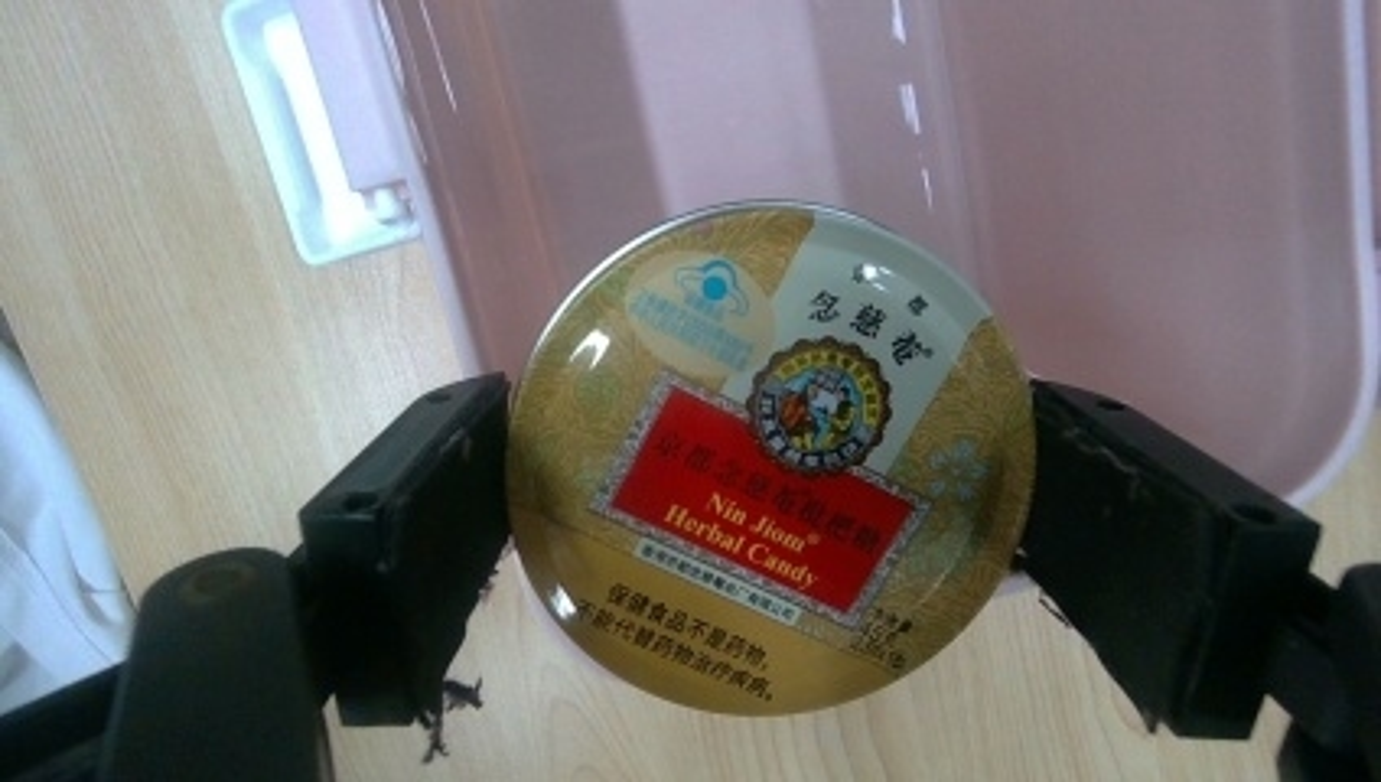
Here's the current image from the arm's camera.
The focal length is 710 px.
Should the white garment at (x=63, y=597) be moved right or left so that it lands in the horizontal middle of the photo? right
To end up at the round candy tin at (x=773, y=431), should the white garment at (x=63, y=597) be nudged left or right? right
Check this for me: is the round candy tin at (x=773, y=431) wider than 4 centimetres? yes
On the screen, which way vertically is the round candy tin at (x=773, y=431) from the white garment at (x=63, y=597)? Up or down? up
